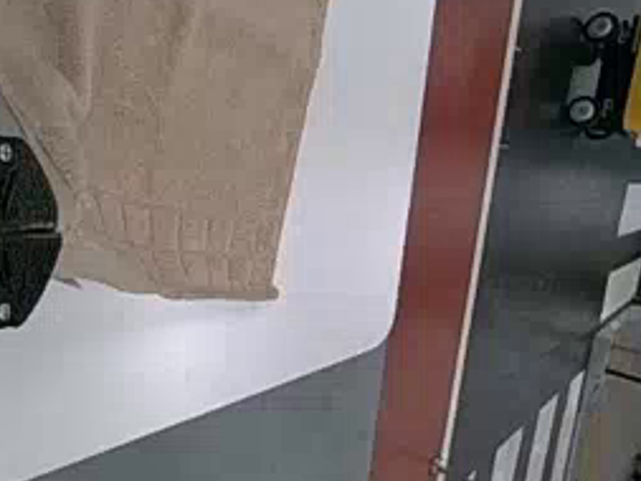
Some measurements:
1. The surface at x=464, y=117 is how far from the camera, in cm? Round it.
269 centimeters
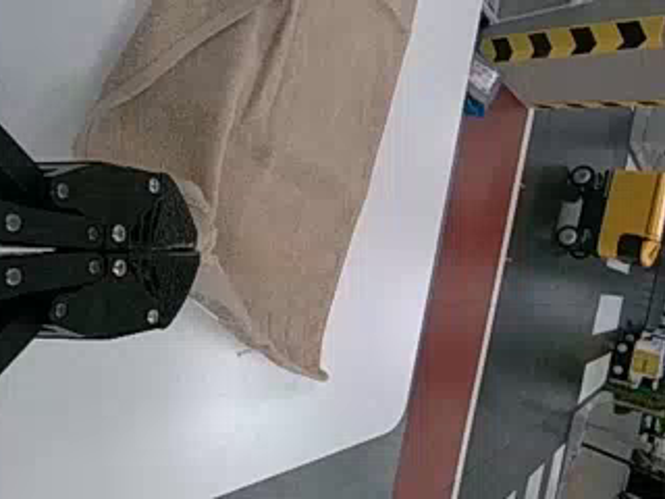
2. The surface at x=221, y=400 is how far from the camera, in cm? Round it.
41 centimeters
